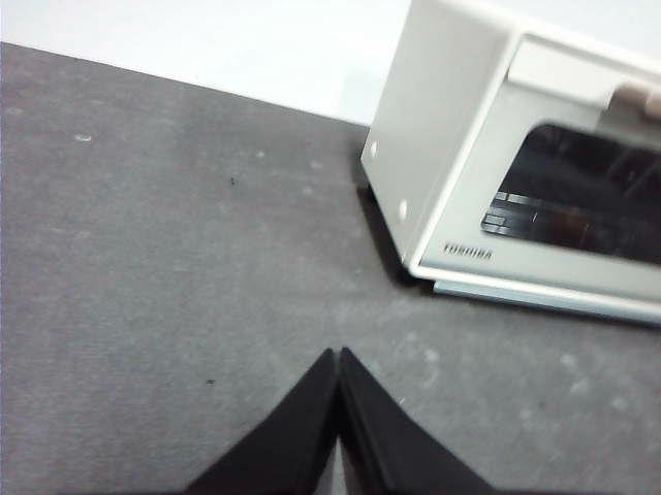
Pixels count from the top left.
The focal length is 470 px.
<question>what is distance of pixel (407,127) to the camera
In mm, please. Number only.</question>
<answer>398</answer>
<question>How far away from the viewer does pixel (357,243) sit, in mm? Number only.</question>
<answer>429</answer>
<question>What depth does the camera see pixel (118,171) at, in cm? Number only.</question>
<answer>41.6</answer>
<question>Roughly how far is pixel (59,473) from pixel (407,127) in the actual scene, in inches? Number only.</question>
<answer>13.1</answer>
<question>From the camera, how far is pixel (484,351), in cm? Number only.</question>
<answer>35.0</answer>
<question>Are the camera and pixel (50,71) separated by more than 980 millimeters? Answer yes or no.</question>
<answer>no</answer>
